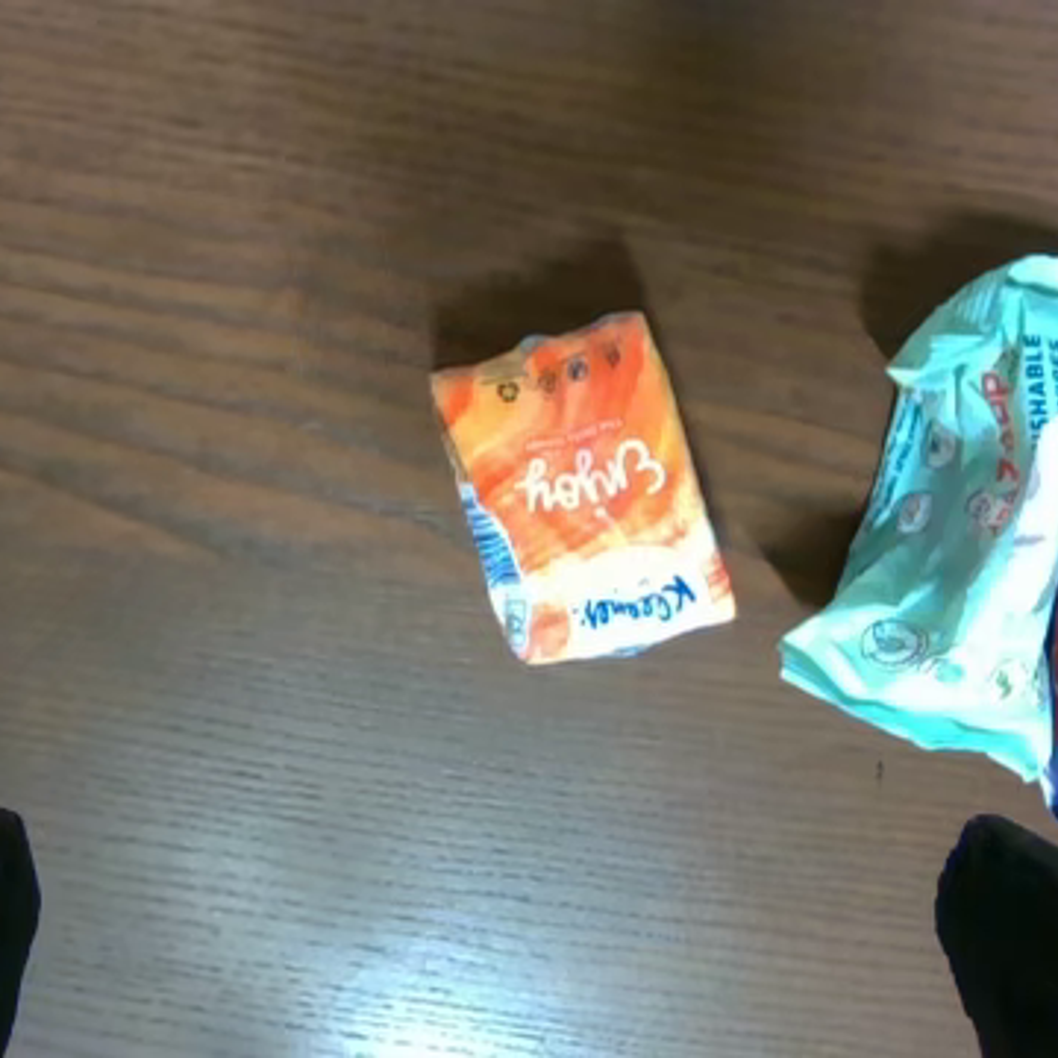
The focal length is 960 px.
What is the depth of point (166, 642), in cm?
24.5
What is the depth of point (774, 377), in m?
0.244
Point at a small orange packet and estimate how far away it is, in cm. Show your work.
Pixel: (580, 492)
Opposite edges: (535, 339), (627, 649)
Size in pixels = √((627 − 535)² + (649 − 339)²) = 323 px
Real size ≈ 7.2 cm
Depth = focal length × real size / size in pixels = 960 × 7.2 / 323 = 21.4 cm
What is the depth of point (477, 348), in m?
0.243
